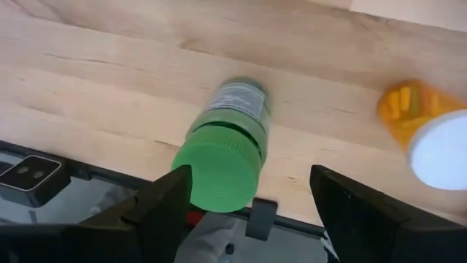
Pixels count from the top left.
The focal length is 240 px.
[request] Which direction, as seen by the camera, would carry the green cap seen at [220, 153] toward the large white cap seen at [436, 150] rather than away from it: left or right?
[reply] right
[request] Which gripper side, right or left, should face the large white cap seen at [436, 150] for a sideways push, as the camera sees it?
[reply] right
